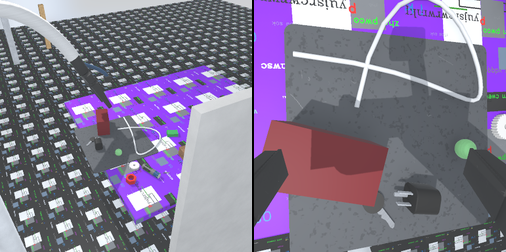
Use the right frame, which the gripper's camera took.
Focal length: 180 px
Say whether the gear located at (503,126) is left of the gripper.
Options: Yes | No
No
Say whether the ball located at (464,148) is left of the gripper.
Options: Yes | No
No
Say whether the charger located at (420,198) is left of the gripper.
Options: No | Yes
No
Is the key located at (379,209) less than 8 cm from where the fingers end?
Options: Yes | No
No
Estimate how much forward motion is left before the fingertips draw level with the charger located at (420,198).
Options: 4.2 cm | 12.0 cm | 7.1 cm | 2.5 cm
7.1 cm
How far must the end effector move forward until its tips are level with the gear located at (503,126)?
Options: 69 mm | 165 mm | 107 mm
165 mm
